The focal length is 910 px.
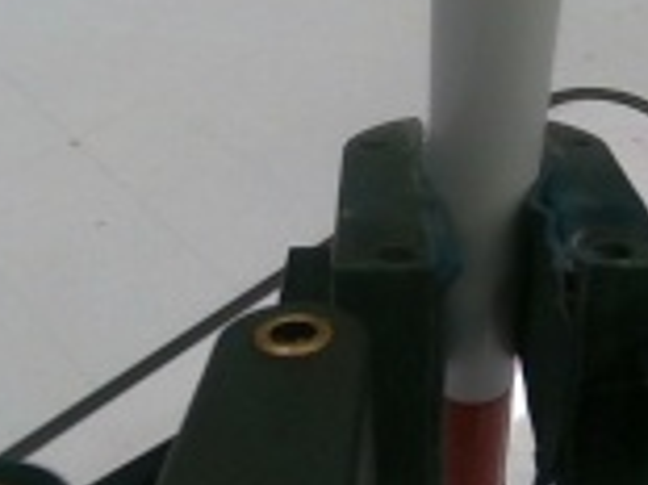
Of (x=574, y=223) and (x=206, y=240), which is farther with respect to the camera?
(x=206, y=240)

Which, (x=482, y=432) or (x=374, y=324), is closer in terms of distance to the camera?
(x=374, y=324)

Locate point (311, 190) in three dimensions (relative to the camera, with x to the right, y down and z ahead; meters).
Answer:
(-0.002, -0.011, 0.191)

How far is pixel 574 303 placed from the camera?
0.07 meters

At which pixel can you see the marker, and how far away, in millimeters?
(495, 10), 74 millimeters

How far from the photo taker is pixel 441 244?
0.264 feet

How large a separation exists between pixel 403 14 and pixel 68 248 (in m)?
0.11

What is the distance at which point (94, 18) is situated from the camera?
23.8 cm

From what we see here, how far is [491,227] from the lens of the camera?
8.9 cm

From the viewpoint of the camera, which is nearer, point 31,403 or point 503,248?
point 503,248

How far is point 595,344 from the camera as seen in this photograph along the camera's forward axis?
0.244ft

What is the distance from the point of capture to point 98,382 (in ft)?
0.52

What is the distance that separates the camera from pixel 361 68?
0.721 ft

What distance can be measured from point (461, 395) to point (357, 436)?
3.9cm

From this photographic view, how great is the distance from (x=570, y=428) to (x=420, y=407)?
1.3cm

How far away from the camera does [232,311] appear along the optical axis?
0.545 ft

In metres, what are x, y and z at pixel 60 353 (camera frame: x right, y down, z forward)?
(-0.046, 0.020, 0.165)

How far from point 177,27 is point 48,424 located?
11.8 centimetres
